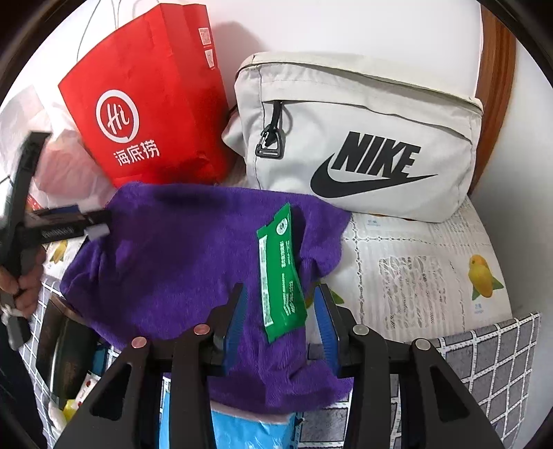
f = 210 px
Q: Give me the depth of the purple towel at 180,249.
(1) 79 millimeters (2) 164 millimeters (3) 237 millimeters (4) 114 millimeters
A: (3) 237 millimeters
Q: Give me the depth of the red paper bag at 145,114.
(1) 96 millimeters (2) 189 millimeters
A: (2) 189 millimeters
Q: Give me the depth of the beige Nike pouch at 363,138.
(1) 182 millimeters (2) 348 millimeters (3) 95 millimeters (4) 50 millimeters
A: (1) 182 millimeters
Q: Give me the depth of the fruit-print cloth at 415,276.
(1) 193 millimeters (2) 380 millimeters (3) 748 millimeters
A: (1) 193 millimeters
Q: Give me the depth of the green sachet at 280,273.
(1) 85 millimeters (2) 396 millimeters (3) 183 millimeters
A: (3) 183 millimeters
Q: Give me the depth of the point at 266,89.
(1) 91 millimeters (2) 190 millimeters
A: (2) 190 millimeters
